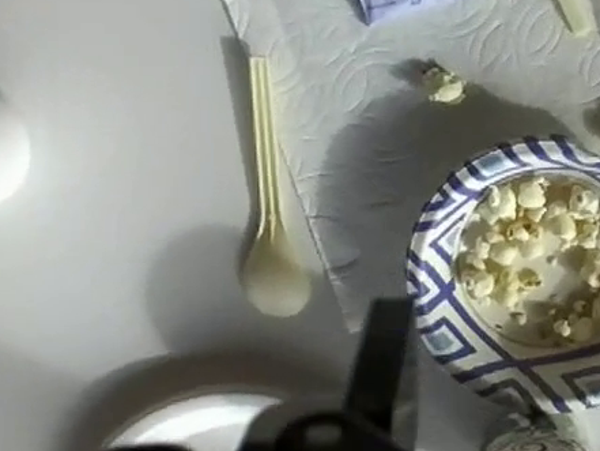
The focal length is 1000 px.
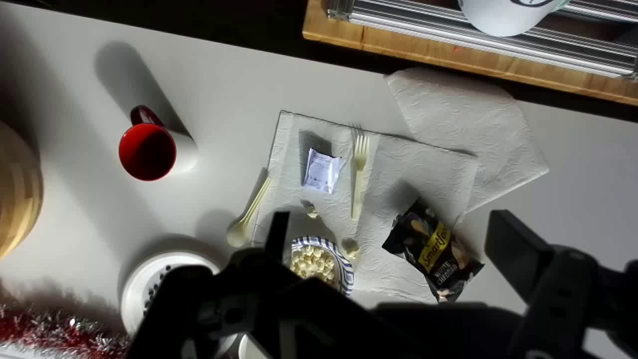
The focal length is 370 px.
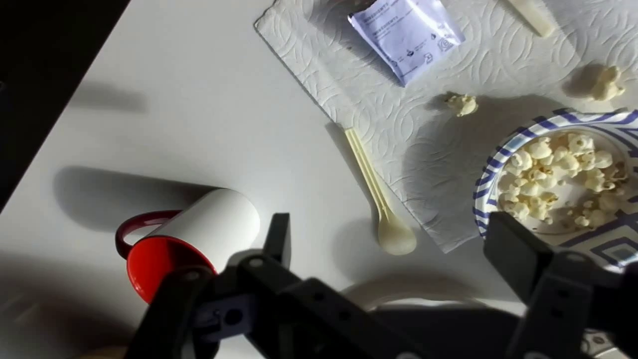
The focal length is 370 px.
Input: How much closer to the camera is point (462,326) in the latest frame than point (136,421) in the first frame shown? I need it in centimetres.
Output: 51.6 cm.
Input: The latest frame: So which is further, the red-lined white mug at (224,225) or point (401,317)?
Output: The red-lined white mug at (224,225).
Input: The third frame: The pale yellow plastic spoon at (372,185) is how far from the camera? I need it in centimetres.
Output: Approximately 35.4 cm.
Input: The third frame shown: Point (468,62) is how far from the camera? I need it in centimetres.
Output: Approximately 29.5 cm.
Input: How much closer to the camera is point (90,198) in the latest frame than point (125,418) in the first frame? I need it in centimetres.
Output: 17.8 cm.
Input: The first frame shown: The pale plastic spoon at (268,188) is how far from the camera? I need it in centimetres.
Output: Approximately 56.1 cm.
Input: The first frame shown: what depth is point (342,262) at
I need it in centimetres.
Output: Approximately 56.5 cm.
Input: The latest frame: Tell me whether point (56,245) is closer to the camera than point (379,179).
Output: No.
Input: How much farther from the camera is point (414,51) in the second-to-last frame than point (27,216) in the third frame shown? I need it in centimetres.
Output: 16.7 cm.
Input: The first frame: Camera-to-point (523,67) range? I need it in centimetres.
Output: Approximately 51.3 cm.
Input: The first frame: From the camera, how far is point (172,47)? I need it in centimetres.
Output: Approximately 55.9 cm.
